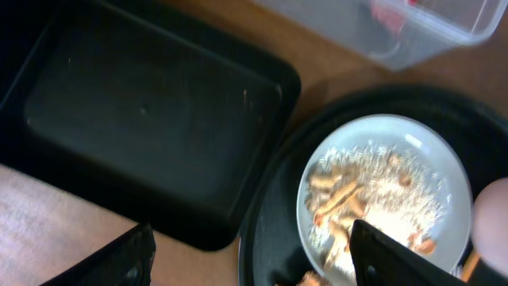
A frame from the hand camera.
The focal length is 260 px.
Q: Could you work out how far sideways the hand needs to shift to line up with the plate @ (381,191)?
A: Right: 13 cm
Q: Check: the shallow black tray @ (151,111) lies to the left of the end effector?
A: Yes
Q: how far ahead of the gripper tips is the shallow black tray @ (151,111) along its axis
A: Approx. 18 cm
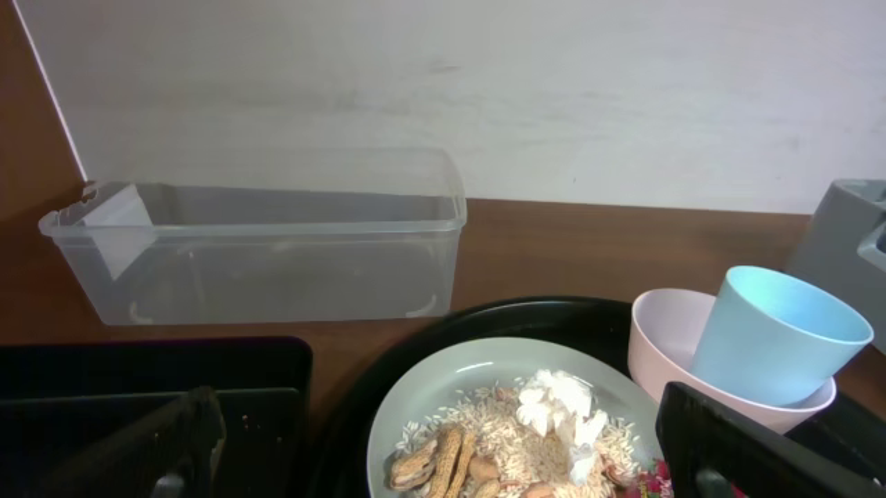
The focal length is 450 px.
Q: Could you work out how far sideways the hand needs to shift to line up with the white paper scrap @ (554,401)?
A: Right: 7 cm
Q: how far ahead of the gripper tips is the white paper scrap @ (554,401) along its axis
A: Approx. 15 cm
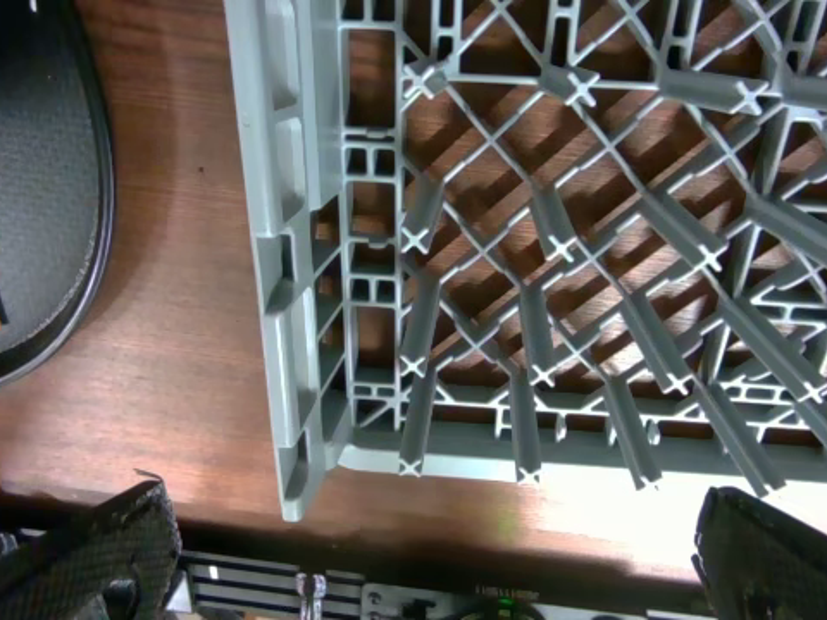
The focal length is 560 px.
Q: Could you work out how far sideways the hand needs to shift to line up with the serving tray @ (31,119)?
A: Left: 21 cm
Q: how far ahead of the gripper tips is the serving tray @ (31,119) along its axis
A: Approx. 23 cm
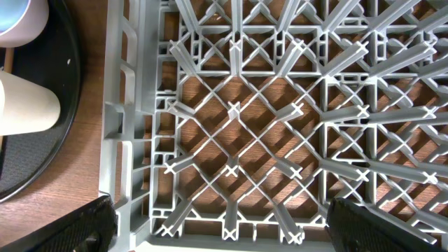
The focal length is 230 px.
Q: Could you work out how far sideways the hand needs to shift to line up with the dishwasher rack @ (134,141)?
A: Left: 9 cm
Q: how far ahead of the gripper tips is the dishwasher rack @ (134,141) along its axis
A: Approx. 13 cm
